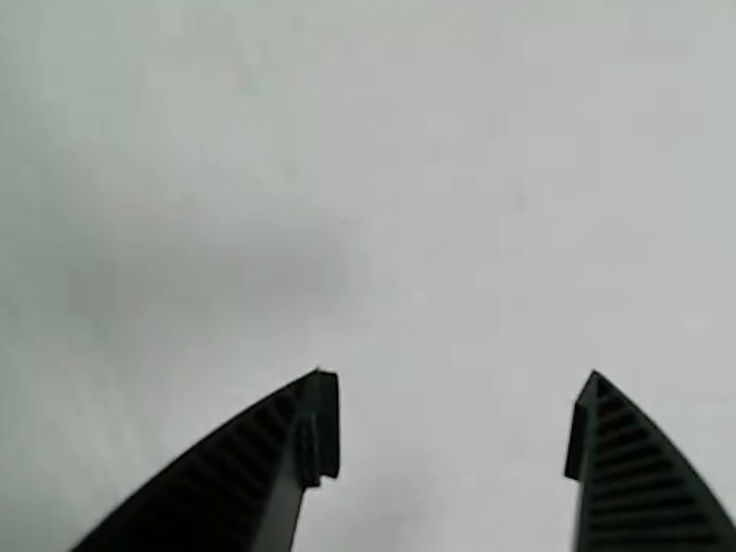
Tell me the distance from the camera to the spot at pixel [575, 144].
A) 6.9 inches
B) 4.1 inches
A
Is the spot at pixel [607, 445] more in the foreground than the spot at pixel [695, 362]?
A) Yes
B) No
A
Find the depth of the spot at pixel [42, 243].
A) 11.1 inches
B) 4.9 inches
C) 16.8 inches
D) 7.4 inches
D
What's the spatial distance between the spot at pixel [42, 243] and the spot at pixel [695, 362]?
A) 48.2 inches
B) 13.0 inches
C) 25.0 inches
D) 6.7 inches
D
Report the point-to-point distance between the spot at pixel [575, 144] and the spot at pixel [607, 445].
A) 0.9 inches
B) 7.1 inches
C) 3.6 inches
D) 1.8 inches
C
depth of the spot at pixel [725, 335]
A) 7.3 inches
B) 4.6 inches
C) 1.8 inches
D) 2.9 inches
A
